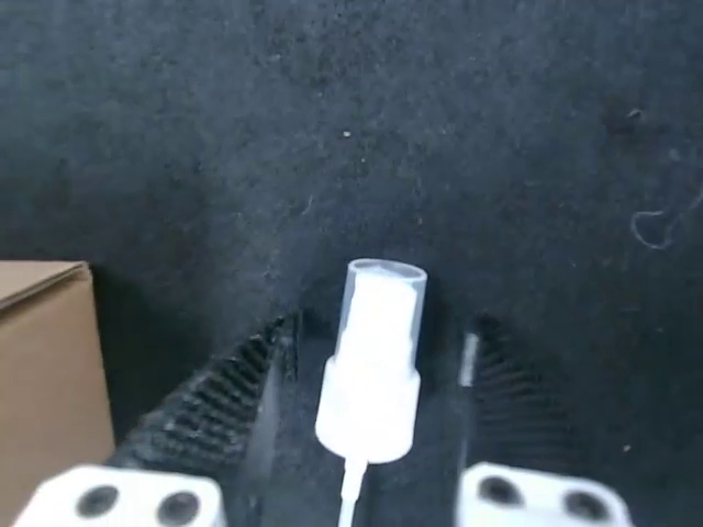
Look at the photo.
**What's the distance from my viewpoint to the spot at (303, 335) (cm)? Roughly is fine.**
About 13 cm

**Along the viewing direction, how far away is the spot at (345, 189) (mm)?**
About 122 mm

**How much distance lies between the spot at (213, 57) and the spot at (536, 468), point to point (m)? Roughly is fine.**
About 0.11 m

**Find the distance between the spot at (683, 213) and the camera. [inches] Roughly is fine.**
About 5 in

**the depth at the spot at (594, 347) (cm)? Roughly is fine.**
About 13 cm

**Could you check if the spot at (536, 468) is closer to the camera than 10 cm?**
Yes

